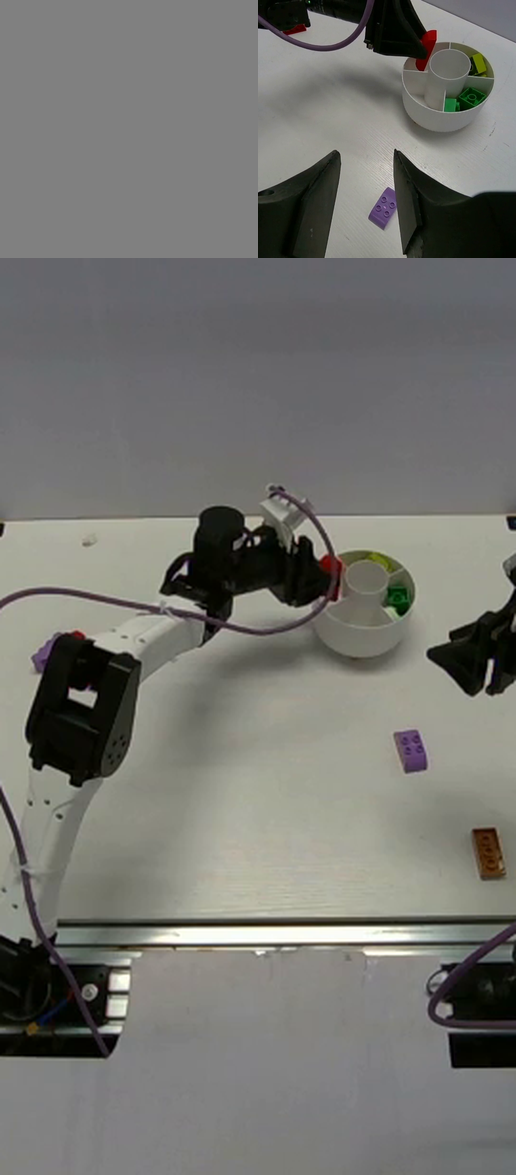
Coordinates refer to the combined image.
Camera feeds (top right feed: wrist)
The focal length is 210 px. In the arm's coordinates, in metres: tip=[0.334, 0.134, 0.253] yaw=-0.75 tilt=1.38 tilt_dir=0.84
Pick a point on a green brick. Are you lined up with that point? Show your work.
Green brick: pixel (471, 96)
Going straight down, the gripper lands at: (385, 205)
Offset right in the picture ≈ 0.152 m
Offset up in the picture ≈ 0.164 m
Picture right, in the arm's axes = (cos(yaw), sin(yaw)) = (cos(-0.75), sin(-0.75)) = (0.732, -0.682)
Picture up, in the arm's axes = (-sin(yaw), cos(yaw)) = (0.682, 0.732)
Move = offset right × picture right + offset up × picture up = 0.152 × (0.732, -0.682) + 0.164 × (0.682, 0.732) = (0.223, 0.016) m
Goal = tip + move = (0.334, 0.134) + (0.223, 0.016) = (0.557, 0.150) m
Distance to move = √(0.223² + 0.016²) = 0.224 m
Lined up (within 0.02 m)? 0.224 ≥ 0.02, so no
